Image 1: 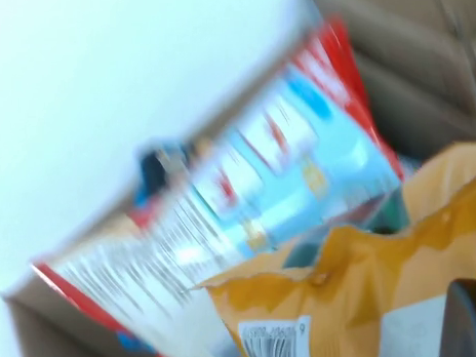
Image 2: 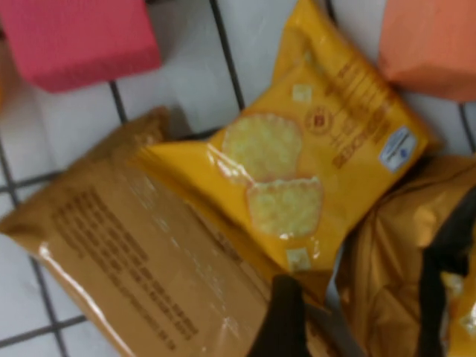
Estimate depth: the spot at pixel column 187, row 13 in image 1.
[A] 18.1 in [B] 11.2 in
A
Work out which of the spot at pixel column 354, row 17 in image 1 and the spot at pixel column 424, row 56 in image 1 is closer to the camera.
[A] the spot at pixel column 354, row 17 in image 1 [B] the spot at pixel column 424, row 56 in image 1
B
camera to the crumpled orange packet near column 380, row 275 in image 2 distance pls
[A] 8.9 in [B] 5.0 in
B
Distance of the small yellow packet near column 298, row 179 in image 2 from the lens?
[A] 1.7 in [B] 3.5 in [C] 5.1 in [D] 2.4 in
C
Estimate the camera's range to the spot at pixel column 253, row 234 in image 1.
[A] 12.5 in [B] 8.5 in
A
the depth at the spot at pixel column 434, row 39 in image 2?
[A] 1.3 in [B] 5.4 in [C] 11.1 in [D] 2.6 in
B
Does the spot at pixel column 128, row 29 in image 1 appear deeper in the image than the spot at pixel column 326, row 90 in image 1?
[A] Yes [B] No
A
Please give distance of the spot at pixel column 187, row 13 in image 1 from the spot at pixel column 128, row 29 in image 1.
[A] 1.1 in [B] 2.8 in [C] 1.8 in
C
